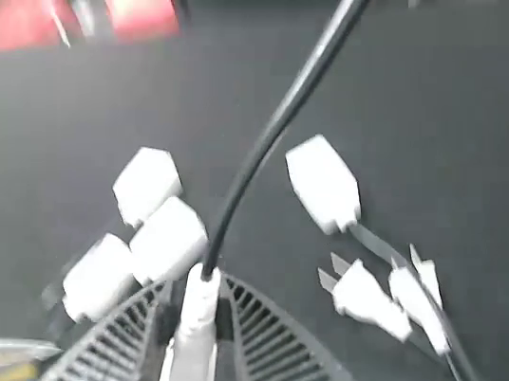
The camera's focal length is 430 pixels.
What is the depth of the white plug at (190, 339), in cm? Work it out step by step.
Actual span ≈ 1.3 cm
Edge pixels: (171, 337), (217, 343)
Span in the image = √((217 - 171)² + (343 - 337)²) = 46 px
Distance = focal length · actual span / span in the image = 430 · 1.3 / 46 = 12.2 cm
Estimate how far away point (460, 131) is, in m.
0.281
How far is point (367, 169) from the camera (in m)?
0.288
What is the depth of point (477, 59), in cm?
30.9
